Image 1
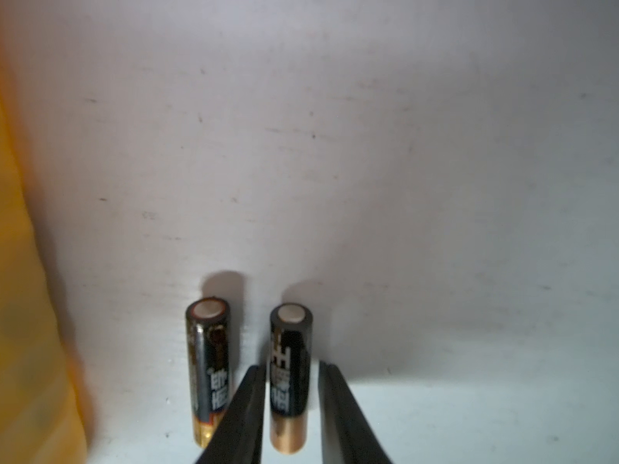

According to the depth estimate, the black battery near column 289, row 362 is 8.0 cm from the camera.
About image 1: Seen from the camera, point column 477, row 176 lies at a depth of 7.9 cm.
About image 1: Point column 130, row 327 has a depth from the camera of 8.8 cm.
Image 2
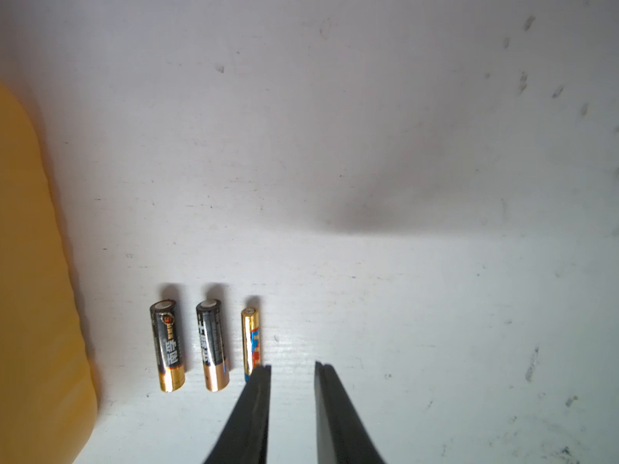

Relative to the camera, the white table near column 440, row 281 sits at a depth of 15.2 cm.
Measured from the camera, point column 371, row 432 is 16.9 cm away.
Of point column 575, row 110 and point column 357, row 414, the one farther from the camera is point column 575, row 110.
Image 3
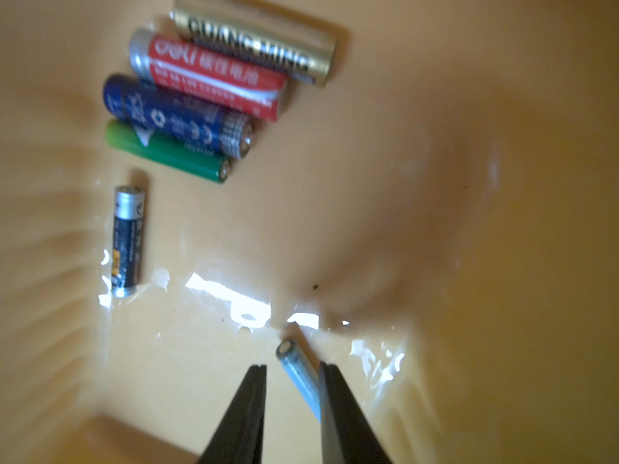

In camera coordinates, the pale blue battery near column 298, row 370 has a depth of 11.1 cm.
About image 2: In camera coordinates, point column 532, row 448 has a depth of 17.5 cm.
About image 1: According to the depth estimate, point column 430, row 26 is 6.8 cm from the camera.
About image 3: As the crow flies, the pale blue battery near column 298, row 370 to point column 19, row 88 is 12.6 cm.
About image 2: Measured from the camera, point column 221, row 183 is 13.7 cm away.
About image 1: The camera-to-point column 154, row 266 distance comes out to 8.2 cm.
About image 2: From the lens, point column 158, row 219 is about 13.9 cm away.
